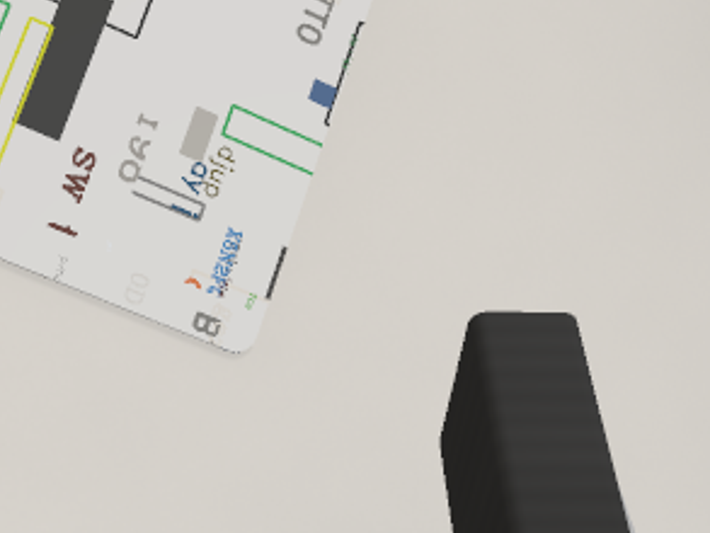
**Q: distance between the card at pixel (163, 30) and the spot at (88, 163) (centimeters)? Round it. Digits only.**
2

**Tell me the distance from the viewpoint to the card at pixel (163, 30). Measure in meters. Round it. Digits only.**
0.19

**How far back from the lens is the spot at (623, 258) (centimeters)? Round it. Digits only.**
21

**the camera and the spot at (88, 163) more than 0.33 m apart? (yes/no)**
No

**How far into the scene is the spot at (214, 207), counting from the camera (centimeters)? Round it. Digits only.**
19

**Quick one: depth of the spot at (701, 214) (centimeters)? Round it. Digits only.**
22

